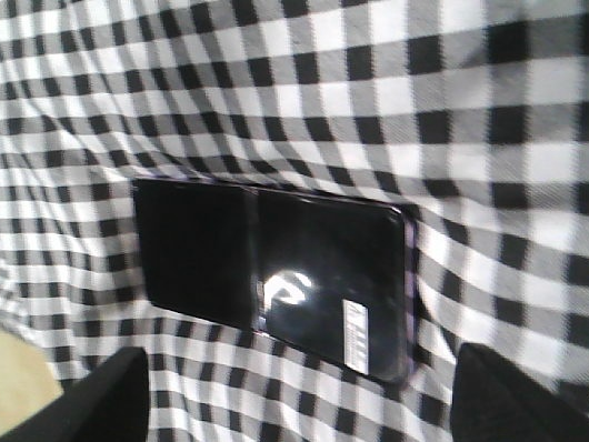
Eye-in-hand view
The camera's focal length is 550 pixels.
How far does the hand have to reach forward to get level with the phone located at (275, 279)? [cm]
12.2

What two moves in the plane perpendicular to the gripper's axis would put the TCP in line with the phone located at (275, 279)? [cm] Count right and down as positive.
-1.0, 2.8

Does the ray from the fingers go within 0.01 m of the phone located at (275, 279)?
No

